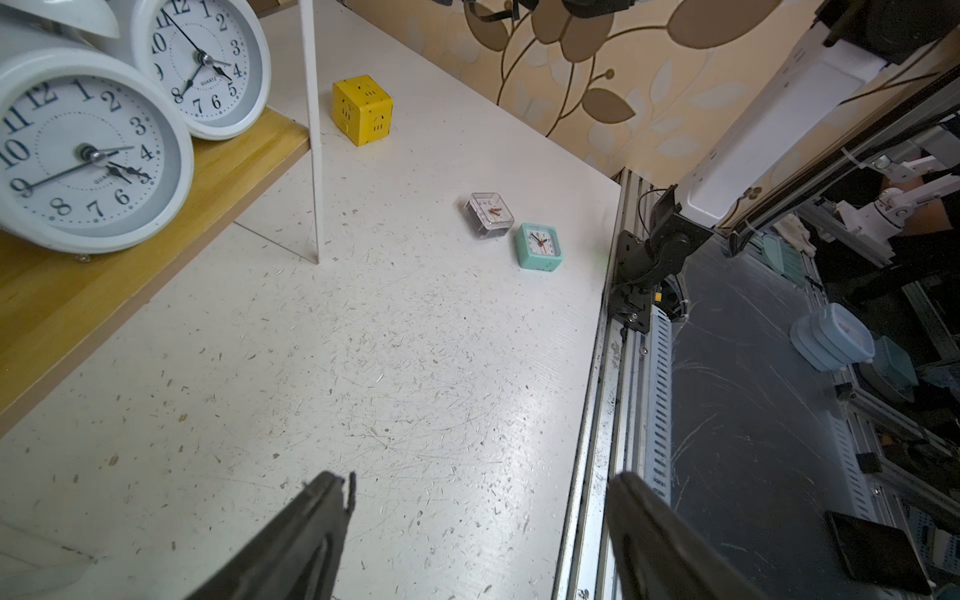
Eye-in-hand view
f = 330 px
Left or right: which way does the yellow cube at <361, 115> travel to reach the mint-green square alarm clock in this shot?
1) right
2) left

1

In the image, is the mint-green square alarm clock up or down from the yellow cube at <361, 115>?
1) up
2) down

2

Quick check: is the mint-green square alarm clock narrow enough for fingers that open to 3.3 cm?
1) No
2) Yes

1

